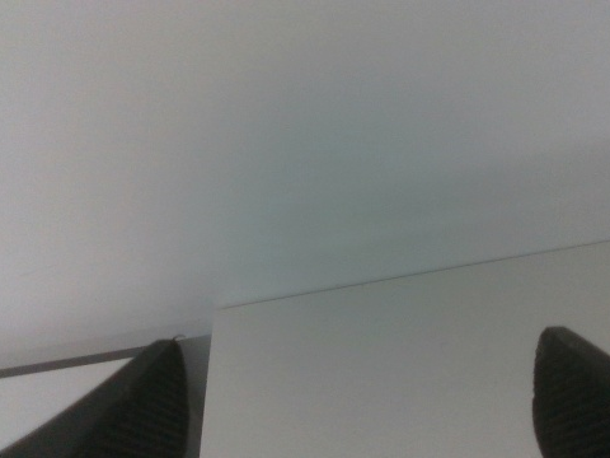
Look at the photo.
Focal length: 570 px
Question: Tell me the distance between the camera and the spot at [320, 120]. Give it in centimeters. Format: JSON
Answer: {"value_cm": 60}

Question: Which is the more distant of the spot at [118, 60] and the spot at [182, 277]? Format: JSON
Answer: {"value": "spot at [182, 277]"}

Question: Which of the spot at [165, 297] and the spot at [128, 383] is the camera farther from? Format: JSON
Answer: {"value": "spot at [165, 297]"}

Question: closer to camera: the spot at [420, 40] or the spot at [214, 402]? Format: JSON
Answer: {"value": "spot at [420, 40]"}

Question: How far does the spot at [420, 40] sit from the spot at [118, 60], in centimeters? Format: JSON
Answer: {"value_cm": 28}

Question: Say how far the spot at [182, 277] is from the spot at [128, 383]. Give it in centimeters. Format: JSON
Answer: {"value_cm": 68}

